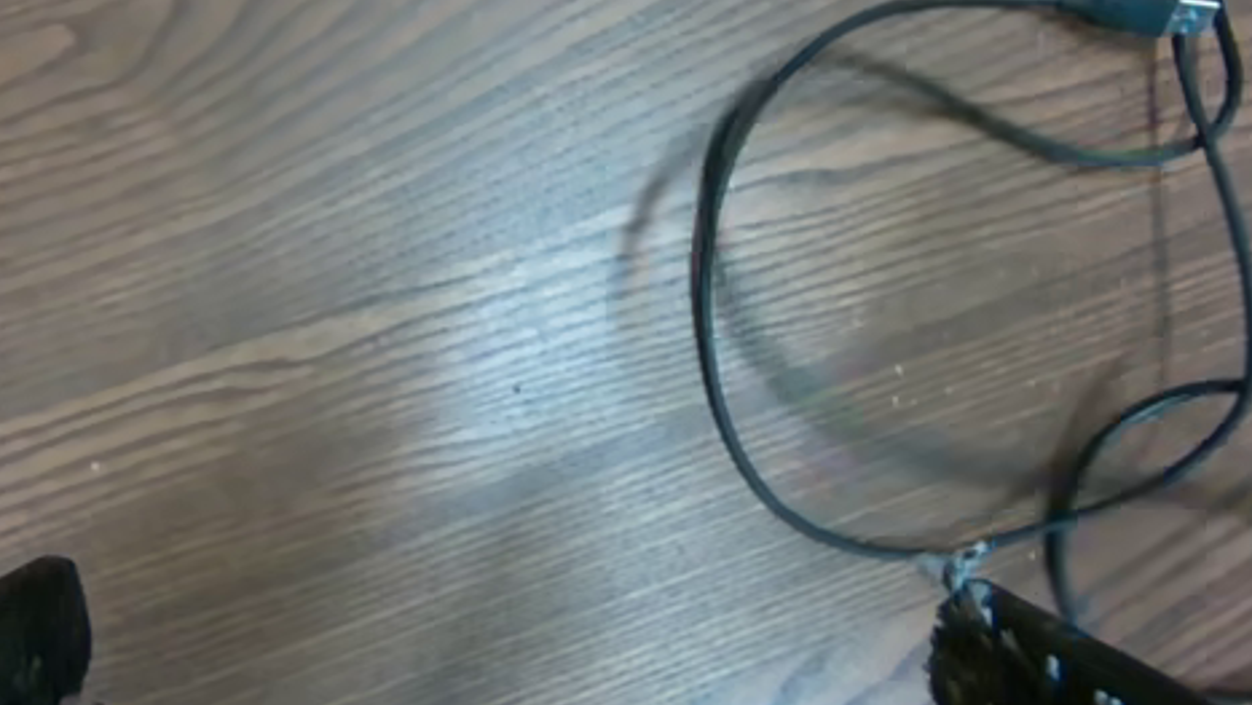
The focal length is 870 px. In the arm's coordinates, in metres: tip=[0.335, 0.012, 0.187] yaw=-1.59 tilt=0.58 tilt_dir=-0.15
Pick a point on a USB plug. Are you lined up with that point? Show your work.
USB plug: at (1119, 9)
Where the gripper would land: (471, 479)
Gap right in the picture ≈ 0.234 m
Gap up in the picture ≈ 0.171 m
Picture right, in the arm's axes = (cos(yaw), sin(yaw)) = (cos(-1.59), sin(-1.59)) = (-0.019, -1.000)
Picture up, in the arm's axes = (-sin(yaw), cos(yaw)) = (1.000, -0.019)
Move = gap right × picture right + gap up × picture up = 0.234 × (-0.019, -1.000) + 0.171 × (1.000, -0.019) = (0.167, -0.237) m
Goal = tip + move = (0.335, 0.012) + (0.167, -0.237) = (0.502, -0.225) m
Length of the move = √(0.167² + (-0.237)²) = 0.290 m
Lined up (within 0.02 m)? 0.290 ≥ 0.02, so no
